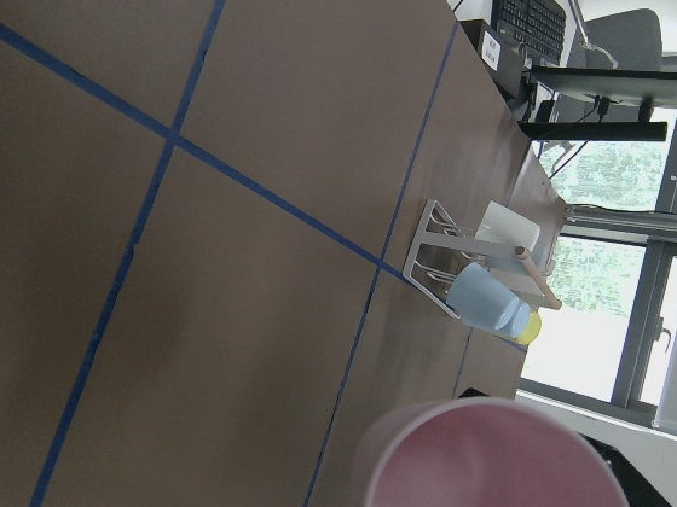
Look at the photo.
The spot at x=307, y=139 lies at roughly 64.4 cm from the camera.
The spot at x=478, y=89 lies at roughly 97.6 cm from the camera.
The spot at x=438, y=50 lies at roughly 84.8 cm from the camera.
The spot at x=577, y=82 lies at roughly 108.5 cm from the camera.
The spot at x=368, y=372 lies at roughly 83.2 cm from the camera.
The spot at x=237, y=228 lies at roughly 57.8 cm from the camera.
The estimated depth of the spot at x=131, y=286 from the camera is 48.7 cm.
